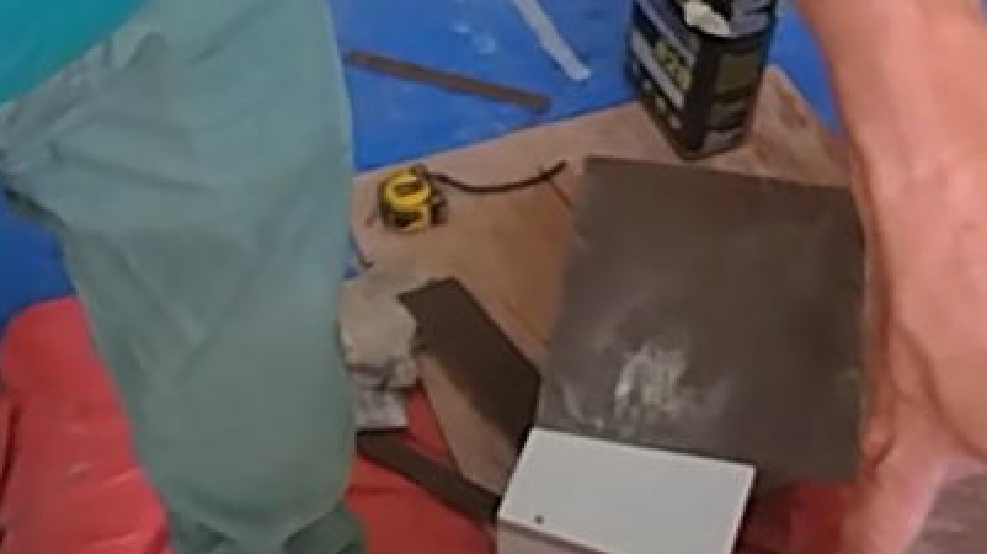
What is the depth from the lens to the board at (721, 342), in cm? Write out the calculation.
Edges: (547, 340), (864, 338)
True size across the view: about 27.3 cm
Size in the image = sqrt((864 - 547)^2 + (340 - 338)^2) = 317 px
Focal length: about 1380 px
Depth = focal length * true size / size in the image = 1380 * 27.3 / 317 = 118.8 cm
